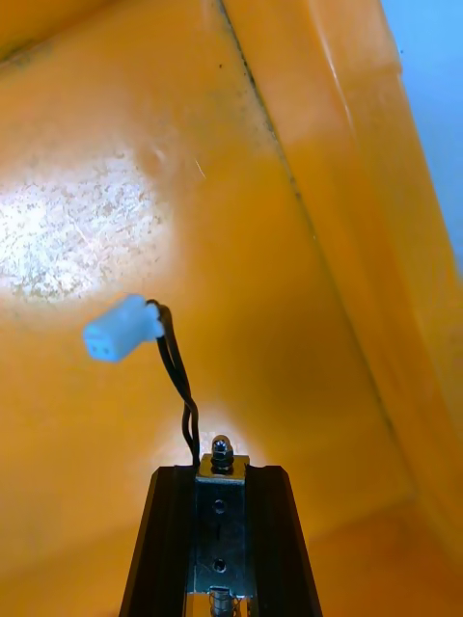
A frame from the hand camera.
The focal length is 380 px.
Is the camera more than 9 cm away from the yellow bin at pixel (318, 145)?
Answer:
Yes.
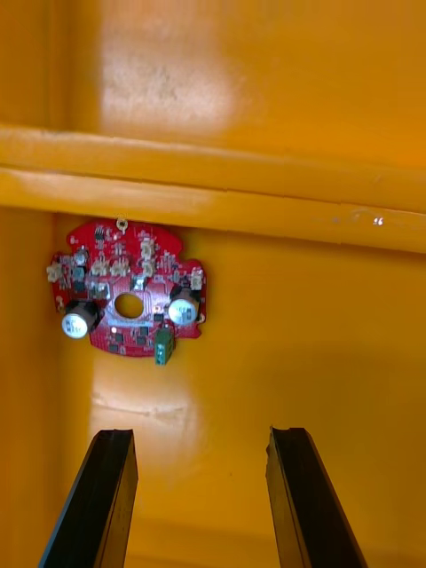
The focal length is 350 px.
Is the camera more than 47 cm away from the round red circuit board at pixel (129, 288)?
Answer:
No.
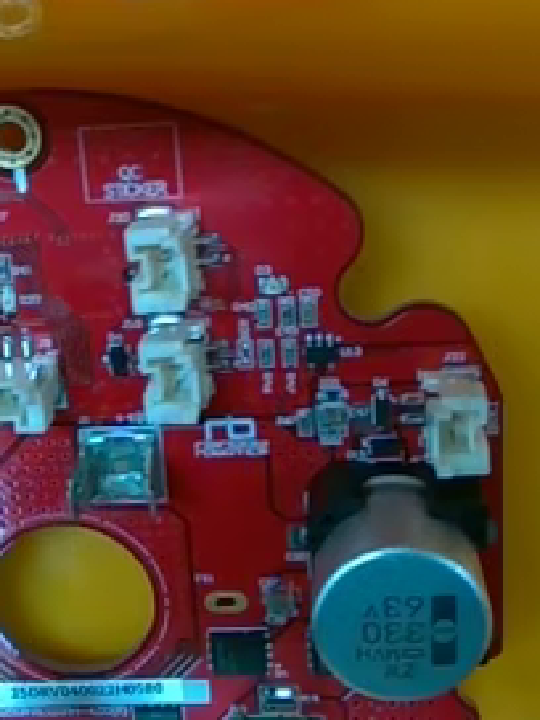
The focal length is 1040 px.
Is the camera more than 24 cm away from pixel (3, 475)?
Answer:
No.
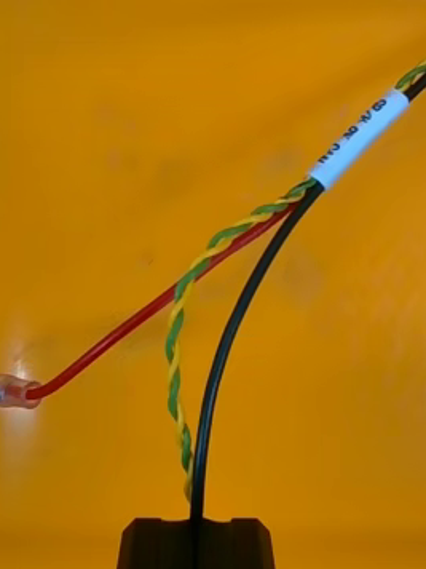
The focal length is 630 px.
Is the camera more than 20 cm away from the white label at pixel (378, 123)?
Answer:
No.
